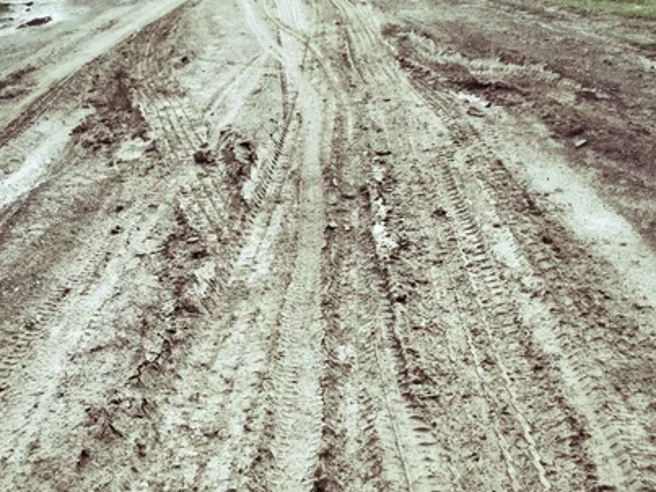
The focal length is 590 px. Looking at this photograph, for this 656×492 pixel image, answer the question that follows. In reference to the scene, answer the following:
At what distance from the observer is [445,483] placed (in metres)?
2.48

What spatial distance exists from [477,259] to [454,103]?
2.61m

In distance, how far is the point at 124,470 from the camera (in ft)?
8.01

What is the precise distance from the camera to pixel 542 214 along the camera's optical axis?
13.9ft

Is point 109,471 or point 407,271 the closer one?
point 109,471

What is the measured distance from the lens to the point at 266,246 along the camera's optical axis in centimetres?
392

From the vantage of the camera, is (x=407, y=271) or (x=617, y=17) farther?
(x=617, y=17)

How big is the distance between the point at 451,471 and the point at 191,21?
8145 mm

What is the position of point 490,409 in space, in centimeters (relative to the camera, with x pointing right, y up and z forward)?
(75, -77, 281)

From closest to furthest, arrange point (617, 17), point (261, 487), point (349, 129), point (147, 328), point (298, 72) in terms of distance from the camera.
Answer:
point (261, 487) → point (147, 328) → point (349, 129) → point (298, 72) → point (617, 17)

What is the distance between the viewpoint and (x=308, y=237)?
158 inches

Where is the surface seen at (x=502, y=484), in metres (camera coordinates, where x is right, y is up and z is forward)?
(0.71, -0.99, 2.47)

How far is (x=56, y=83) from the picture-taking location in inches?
255

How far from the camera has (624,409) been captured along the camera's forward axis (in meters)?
2.80

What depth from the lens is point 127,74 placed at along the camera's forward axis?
268 inches

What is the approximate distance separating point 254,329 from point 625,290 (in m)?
2.12

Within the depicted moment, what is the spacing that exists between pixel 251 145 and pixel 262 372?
264cm

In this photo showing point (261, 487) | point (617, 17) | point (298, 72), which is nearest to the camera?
point (261, 487)

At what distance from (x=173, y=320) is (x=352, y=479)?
1.40 meters

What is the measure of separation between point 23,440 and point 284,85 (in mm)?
4751

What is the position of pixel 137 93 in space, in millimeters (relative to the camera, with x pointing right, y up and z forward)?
(-2042, 1626, 6229)

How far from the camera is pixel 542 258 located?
150 inches

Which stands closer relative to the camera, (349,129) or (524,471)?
(524,471)
